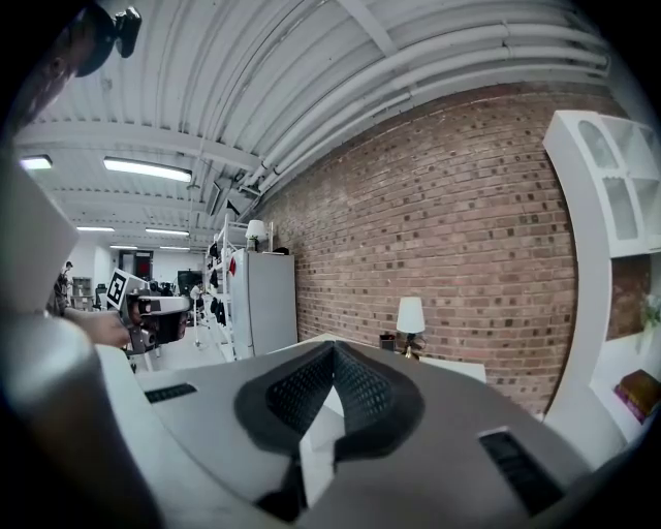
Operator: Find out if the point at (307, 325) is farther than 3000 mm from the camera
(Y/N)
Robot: N.
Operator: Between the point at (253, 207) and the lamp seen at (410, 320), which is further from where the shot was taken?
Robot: point at (253, 207)
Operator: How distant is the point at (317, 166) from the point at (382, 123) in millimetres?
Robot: 800
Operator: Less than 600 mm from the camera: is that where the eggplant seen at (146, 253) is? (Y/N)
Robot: No eggplant in view.
